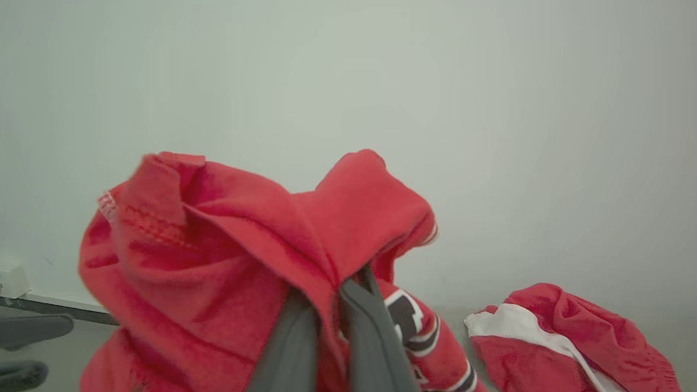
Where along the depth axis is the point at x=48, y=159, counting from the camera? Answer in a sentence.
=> The estimated depth of the point at x=48, y=159 from the camera is 722 millimetres.
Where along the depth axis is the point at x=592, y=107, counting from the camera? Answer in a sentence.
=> The estimated depth of the point at x=592, y=107 from the camera is 571 millimetres.
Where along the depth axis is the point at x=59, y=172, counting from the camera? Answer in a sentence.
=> The estimated depth of the point at x=59, y=172 from the camera is 728 millimetres.
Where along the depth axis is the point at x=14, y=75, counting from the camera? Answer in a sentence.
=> The estimated depth of the point at x=14, y=75 from the camera is 675 millimetres.
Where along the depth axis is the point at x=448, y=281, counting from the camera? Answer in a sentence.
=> The estimated depth of the point at x=448, y=281 from the camera is 696 millimetres.
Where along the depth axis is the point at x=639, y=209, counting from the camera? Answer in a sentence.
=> The estimated depth of the point at x=639, y=209 from the camera is 604 millimetres.
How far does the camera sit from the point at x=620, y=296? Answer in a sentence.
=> The image puts the point at x=620, y=296 at a depth of 656 millimetres.
